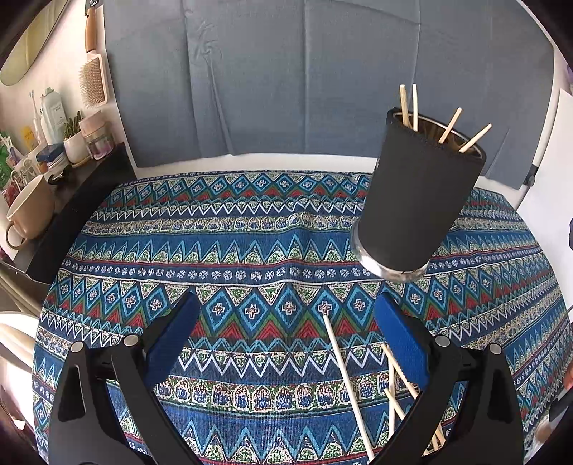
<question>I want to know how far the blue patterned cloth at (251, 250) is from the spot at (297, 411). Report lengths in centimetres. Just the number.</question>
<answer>18.5</answer>
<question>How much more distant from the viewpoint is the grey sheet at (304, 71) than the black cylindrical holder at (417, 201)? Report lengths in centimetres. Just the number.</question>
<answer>13.0</answer>
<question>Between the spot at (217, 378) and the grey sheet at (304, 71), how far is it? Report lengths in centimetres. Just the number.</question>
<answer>43.4</answer>
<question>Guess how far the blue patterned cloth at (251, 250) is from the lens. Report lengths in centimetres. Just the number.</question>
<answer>26.3</answer>
